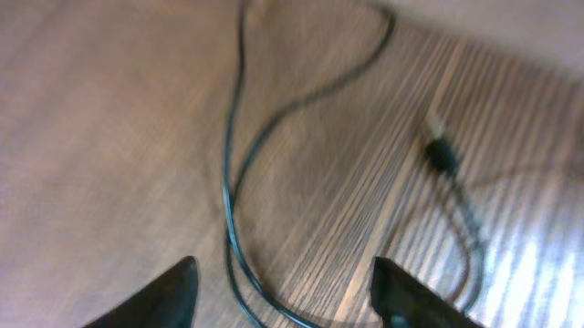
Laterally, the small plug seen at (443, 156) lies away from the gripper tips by 8.2 centimetres to the right.
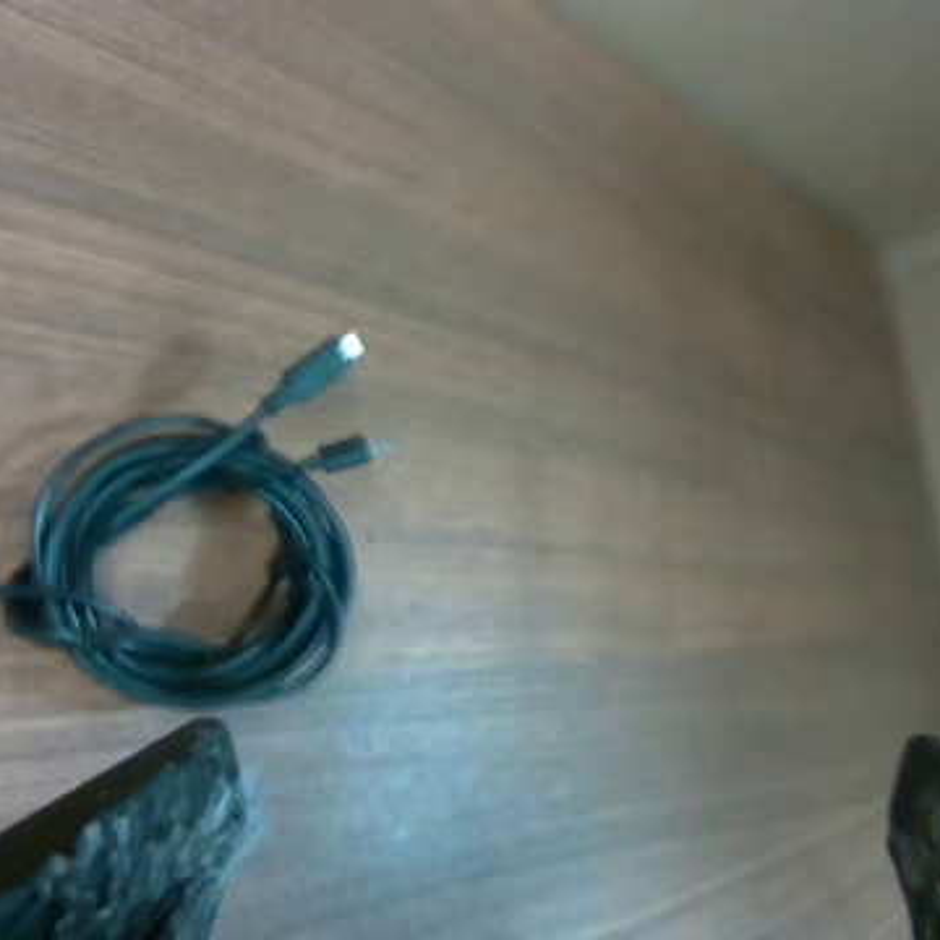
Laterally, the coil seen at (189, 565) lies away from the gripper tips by 12.6 centimetres to the left.
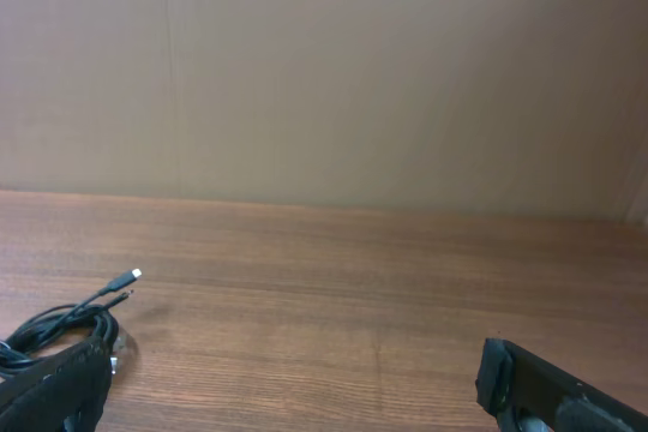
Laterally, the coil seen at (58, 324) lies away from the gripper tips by 21.6 centimetres to the left.
